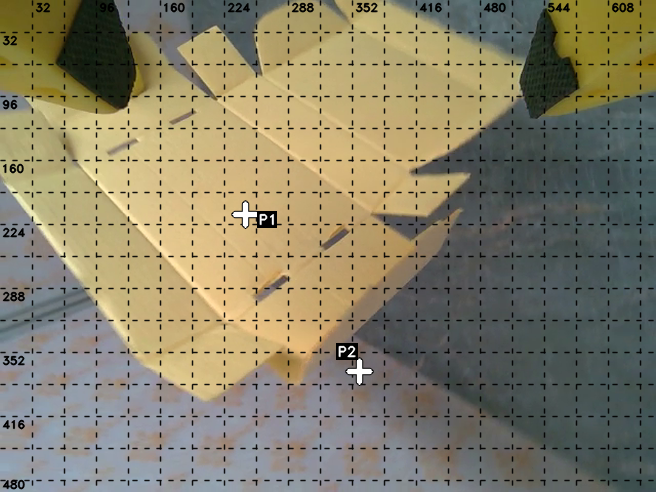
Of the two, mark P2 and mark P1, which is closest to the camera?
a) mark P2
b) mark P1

b) mark P1

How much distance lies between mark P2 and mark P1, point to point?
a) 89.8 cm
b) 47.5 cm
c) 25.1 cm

b) 47.5 cm

